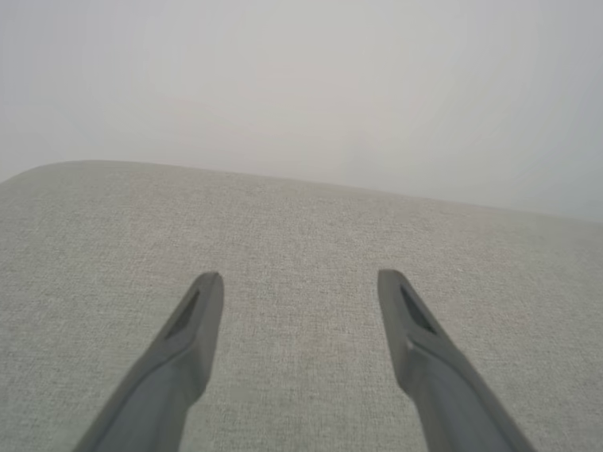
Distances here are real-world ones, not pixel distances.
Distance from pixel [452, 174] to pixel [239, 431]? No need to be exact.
0.57 meters

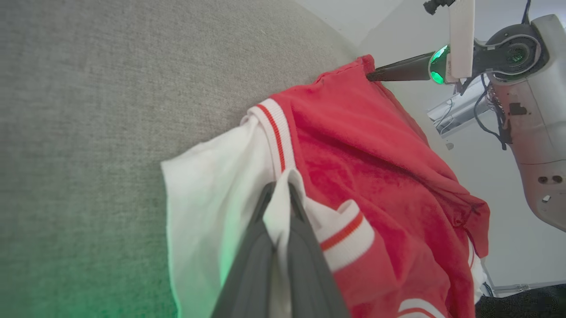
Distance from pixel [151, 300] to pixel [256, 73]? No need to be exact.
0.12 meters

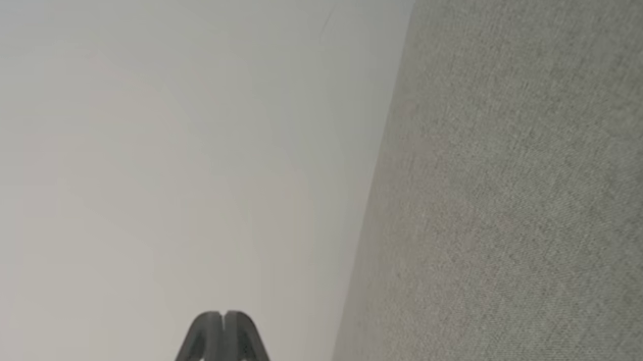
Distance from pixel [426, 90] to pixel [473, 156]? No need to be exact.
0.07 meters

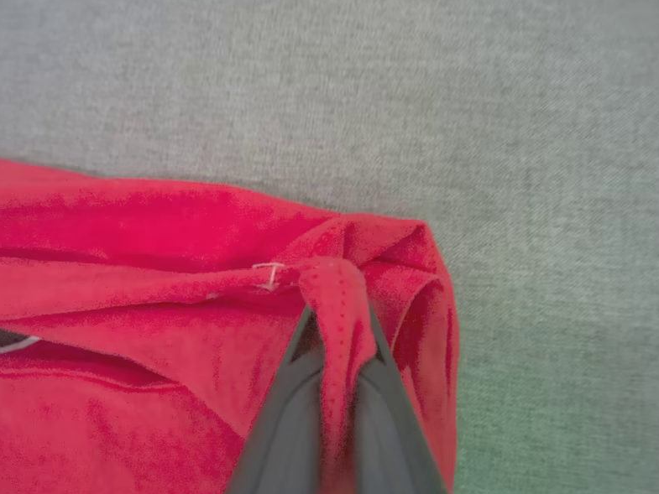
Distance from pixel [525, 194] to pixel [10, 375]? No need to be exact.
0.18 meters

